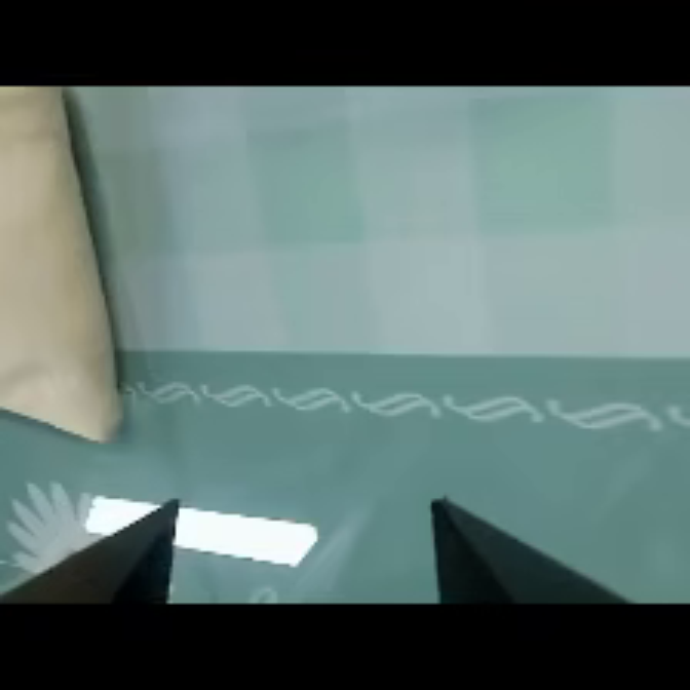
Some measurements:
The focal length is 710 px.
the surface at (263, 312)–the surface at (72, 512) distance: 17.5 centimeters
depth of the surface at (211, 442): 30.9 centimeters
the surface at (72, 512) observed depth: 37.4 centimeters
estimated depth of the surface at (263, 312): 27.3 centimeters
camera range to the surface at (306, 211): 25.0 centimeters
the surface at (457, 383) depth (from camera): 24.6 centimeters
